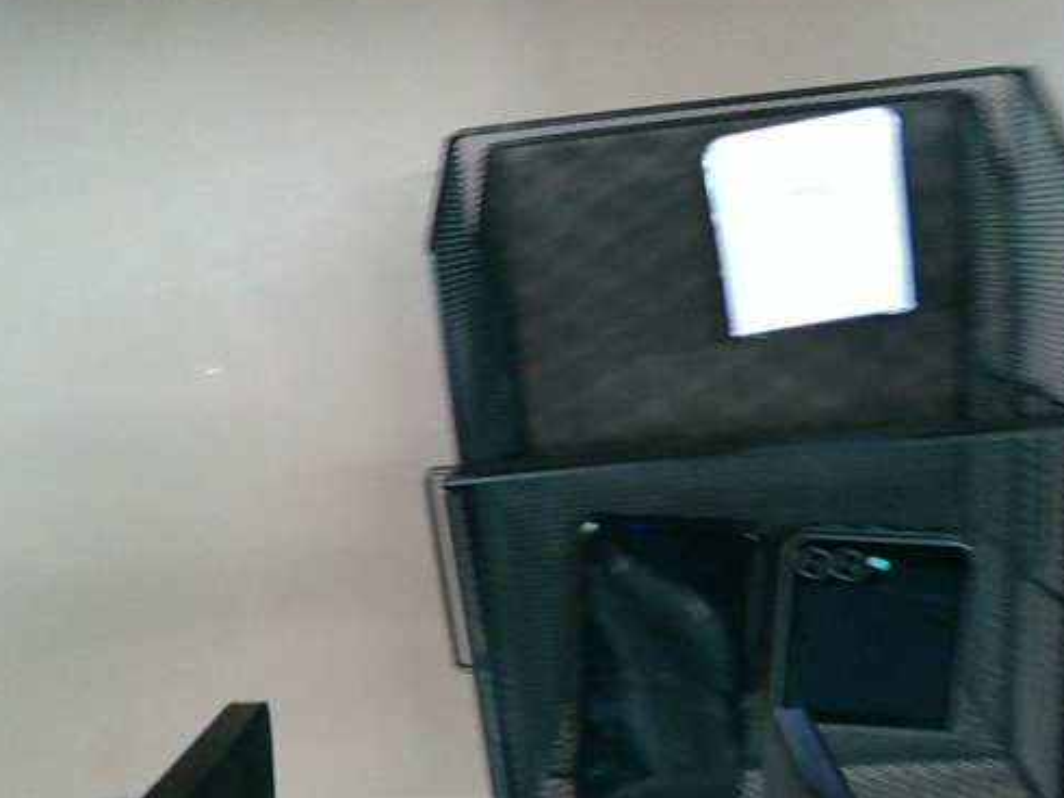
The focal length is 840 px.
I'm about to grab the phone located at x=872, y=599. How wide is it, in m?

0.069

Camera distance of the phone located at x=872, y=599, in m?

0.321

